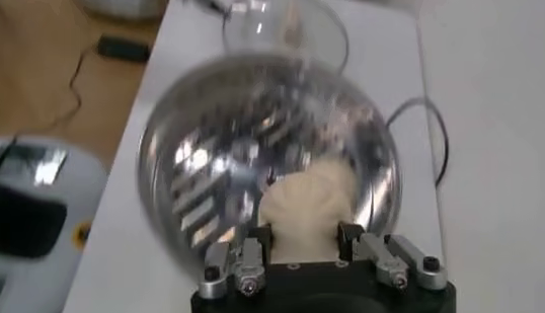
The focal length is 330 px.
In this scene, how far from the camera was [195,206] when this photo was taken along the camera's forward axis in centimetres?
41.1

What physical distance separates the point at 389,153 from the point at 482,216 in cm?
23.3

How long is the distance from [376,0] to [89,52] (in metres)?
1.243

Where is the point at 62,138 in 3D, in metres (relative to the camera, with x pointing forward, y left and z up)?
(1.327, 0.815, 0.071)

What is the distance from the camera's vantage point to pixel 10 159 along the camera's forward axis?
104.4cm

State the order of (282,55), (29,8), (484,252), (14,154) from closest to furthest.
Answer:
(282,55) < (484,252) < (14,154) < (29,8)

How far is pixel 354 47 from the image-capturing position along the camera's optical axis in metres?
0.758

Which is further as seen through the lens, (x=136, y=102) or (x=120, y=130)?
(x=120, y=130)

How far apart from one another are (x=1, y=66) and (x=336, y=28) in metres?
1.421

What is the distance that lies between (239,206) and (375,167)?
0.179m

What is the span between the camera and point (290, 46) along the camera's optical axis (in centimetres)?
68.9

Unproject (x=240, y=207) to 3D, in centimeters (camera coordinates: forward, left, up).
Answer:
(42.1, 3.9, -6.3)

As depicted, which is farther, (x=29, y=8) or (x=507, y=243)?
(x=29, y=8)

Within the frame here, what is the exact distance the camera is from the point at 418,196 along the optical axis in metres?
0.639

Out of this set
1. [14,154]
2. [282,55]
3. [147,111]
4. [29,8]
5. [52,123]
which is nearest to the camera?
[282,55]

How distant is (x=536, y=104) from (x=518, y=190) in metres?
0.123

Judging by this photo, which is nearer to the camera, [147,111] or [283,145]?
[283,145]

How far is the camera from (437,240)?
0.609 metres

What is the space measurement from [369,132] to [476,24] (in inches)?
14.86

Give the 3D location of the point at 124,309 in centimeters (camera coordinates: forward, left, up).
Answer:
(48.0, 21.0, -21.7)

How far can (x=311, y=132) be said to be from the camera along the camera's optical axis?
471 millimetres

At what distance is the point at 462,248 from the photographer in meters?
0.543

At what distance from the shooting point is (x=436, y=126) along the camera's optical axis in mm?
678
